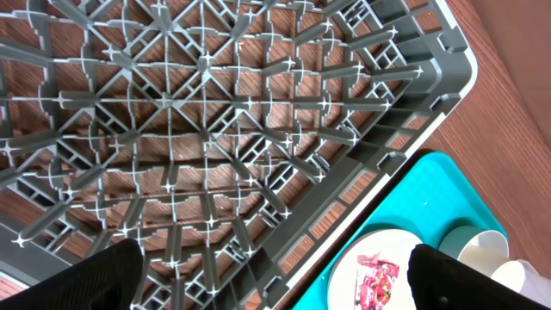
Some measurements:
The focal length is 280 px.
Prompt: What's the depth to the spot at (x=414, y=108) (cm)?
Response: 36.0

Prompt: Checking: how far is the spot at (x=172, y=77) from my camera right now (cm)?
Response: 30.8

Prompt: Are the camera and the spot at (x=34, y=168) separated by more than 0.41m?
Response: nope

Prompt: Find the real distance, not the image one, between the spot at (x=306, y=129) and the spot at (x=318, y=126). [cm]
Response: 1.8

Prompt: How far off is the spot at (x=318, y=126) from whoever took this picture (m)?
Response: 0.372

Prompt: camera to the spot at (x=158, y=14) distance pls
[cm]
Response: 26.1

